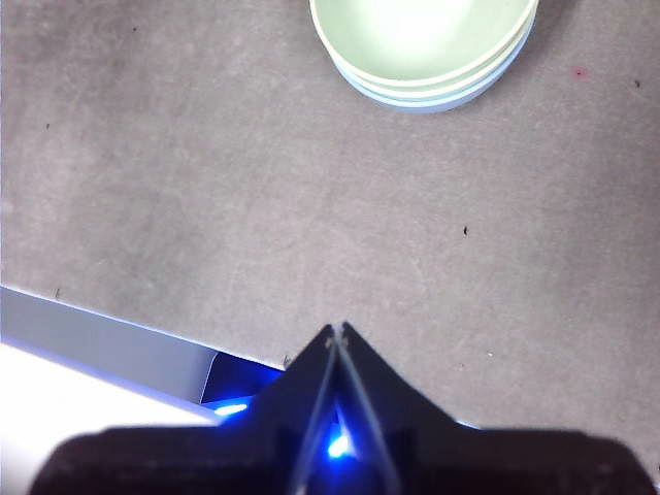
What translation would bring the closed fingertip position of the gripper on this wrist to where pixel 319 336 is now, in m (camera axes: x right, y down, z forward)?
(-0.005, -0.002, -0.013)

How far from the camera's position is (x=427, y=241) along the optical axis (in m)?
0.340

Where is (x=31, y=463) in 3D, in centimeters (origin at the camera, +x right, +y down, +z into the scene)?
(-26.1, 18.6, 39.5)

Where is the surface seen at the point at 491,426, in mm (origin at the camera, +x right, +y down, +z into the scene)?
(102, 121, 313)

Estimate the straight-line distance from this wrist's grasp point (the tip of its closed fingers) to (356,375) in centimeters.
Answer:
3.6

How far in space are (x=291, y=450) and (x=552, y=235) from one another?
0.972 ft

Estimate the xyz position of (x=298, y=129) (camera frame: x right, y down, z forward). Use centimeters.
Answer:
(-3.2, -9.5, 37.8)

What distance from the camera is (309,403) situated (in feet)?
0.285

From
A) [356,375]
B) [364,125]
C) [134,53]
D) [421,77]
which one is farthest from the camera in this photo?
[134,53]

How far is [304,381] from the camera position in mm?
95

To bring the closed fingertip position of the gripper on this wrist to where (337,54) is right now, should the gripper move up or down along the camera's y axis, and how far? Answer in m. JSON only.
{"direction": "up", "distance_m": 0.144}

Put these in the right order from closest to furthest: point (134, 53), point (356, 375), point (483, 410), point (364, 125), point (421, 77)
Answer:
1. point (356, 375)
2. point (483, 410)
3. point (421, 77)
4. point (364, 125)
5. point (134, 53)

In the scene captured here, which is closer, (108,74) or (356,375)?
(356,375)

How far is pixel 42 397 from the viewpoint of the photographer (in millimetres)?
400

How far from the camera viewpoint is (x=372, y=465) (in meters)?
0.084

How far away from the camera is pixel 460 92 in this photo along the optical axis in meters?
0.291

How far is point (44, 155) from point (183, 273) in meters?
0.192

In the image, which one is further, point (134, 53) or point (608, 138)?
point (134, 53)

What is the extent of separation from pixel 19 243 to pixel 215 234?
20.2 cm

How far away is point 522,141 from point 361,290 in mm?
157

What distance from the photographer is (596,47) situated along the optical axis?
327mm

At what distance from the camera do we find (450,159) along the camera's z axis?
344 mm

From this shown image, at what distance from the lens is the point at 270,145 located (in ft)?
1.254

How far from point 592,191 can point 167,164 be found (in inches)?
13.14

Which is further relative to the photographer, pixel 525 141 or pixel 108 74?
pixel 108 74

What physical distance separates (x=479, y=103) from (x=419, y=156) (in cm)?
5.7

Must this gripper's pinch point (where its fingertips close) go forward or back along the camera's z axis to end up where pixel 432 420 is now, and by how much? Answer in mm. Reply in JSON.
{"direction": "back", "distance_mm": 53}
